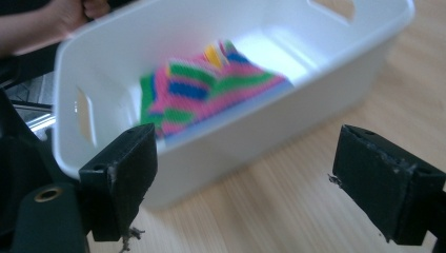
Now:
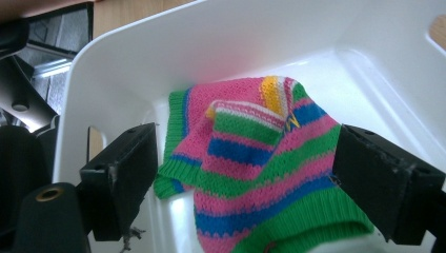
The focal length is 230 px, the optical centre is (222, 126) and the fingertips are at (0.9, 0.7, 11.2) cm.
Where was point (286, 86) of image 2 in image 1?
[221, 45]
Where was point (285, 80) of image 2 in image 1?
[219, 41]
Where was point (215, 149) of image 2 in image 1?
[172, 89]
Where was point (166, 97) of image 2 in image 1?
[138, 83]
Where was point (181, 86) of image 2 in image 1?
[147, 71]
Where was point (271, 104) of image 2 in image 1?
[212, 60]
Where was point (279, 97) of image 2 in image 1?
[217, 54]
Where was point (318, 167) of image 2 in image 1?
[251, 91]
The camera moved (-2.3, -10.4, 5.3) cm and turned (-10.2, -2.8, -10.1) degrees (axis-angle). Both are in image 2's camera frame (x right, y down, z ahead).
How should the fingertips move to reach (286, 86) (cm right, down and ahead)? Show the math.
In image 1: (221, 45)
Lens distortion: small
Corrected for the turn = (221, 45) rotated by (10.2, 2.8, 10.1) degrees = (252, -2)
Parallax in y = -2 − 86 = -88 px
Pixels from centre = -2 − 126 = -128 px
Depth = (focal length × move down − pixels from centre × move ahead) ÷ parallax = (230 × (-10.4) − (-128) × 5.3) ÷ (-88) = (-2392 − (-678.4)) ÷ (-88) = -1713.6 ÷ (-88) = 19.5 cm
Right of the camera = (x − centre x) × depth ÷ focal length = (286 − 222) × 19.5 ÷ 230 = 5.4 cm
Down from the camera = (y − centre y) × depth ÷ focal length = (86 − 126) × 19.5 ÷ 230 = -3.4 cm
From the fingertips = (right, down, depth) − fingertips = (5.4, -3.4, 19.5) − (0.9, 0.7, 11.2) = (4.5, -4.1, 8.3) cm
If I closed now, would that point be between the fingertips? no
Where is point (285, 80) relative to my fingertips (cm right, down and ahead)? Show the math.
In image 1: (219, 41)
Lens distortion: small
Corrected for the turn = (219, 41) rotated by (10.2, 2.8, 10.1) degrees = (251, -8)
Parallax in y = -8 − 80 = -88 px
Pixels from centre = -8 − 126 = -134 px
Depth = (focal length × move down − pixels from centre × move ahead) ÷ parallax = (230 × (-10.4) − (-134) × 5.3) ÷ (-88) = (-2392 − (-710.2)) ÷ (-88) = -1681.8 ÷ (-88) = 19.1 cm
Right of the camera = (x − centre x) × depth ÷ focal length = (285 − 222) × 19.1 ÷ 230 = 5.2 cm
Down from the camera = (y − centre y) × depth ÷ focal length = (80 − 126) × 19.1 ÷ 230 = -3.8 cm
From the fingertips = (right, down, depth) − fingertips = (5.2, -3.8, 19.1) − (0.9, 0.7, 11.2) = (4.3, -4.5, 7.9) cm
If I closed now, would that point be between the fingertips? no
